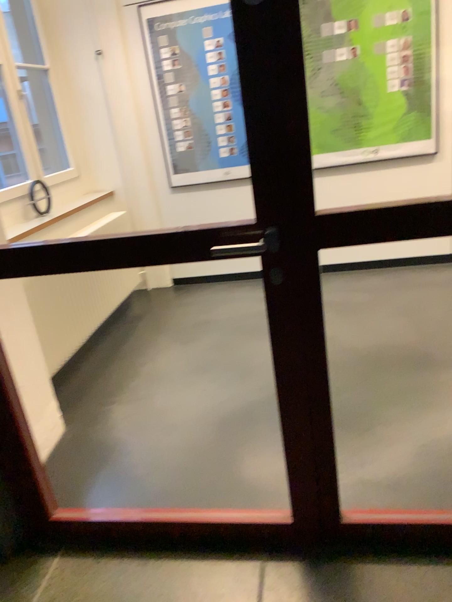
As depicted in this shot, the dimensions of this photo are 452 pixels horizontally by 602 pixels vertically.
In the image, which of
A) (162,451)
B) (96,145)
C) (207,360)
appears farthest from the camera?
(96,145)

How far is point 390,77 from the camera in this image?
347cm

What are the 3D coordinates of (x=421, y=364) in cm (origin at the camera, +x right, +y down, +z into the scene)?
(103, 37, 262)

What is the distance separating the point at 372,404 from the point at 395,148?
83.4 inches

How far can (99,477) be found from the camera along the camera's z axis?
212cm

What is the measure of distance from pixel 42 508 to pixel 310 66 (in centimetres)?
319

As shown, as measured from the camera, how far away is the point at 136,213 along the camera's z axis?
412 cm

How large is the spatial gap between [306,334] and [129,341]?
2.21 metres

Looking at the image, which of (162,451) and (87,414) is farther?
(87,414)

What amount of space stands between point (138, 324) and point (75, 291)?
23.9 inches

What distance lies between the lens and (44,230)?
3311mm

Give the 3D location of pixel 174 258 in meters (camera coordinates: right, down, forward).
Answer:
(-0.14, -0.10, 1.35)

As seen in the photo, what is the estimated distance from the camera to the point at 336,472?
193cm

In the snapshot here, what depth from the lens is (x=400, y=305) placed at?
3.35 metres

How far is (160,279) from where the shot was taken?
4.41 meters

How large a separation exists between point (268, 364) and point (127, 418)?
83cm

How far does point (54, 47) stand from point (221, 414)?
303 cm

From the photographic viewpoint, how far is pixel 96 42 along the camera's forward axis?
3.66 meters

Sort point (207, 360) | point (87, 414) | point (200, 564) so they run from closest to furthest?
point (200, 564), point (87, 414), point (207, 360)

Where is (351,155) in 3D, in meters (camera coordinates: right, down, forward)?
(0.93, -1.03, 3.69)

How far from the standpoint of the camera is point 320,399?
1449 millimetres

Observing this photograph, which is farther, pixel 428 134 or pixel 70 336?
pixel 428 134

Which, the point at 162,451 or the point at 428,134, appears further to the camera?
the point at 428,134
